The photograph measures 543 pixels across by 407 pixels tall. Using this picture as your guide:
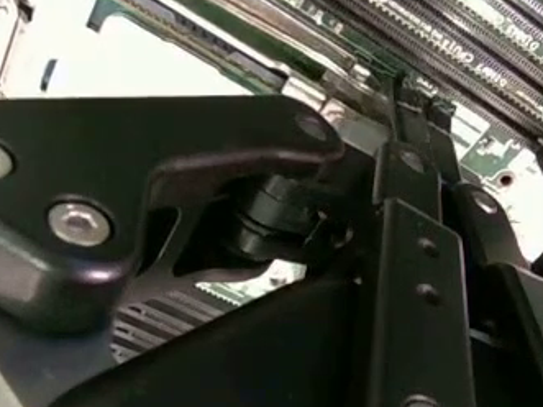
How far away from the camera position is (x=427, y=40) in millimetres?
141

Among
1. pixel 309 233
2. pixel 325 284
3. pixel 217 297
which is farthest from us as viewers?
pixel 217 297

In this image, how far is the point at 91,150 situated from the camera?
0.291 feet

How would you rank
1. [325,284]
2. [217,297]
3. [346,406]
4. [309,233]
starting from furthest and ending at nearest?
[217,297] > [309,233] > [325,284] > [346,406]

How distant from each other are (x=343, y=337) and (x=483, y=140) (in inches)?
3.42

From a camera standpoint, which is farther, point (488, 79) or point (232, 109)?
point (488, 79)

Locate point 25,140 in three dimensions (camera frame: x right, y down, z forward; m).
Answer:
(-0.030, -0.007, 0.085)

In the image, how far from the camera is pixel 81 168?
0.278 ft

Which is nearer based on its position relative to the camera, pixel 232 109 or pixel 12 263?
pixel 12 263

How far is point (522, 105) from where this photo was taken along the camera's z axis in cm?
14.5

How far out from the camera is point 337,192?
0.12 m

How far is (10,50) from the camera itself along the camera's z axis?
5.89 inches

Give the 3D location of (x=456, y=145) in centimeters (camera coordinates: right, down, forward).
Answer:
(4.5, -1.4, 15.5)

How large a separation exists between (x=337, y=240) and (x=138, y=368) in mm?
55

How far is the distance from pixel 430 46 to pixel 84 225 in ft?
0.30

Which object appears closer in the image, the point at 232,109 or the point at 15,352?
the point at 15,352

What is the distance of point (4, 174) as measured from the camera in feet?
0.26

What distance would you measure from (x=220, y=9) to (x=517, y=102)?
0.224ft

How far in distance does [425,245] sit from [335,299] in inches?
0.71

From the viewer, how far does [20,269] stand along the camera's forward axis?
72 millimetres

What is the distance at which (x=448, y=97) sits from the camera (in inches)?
5.82

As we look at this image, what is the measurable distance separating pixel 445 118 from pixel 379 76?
1.8 centimetres

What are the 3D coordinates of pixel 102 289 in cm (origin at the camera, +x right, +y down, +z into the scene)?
(-1.9, 1.0, 7.4)
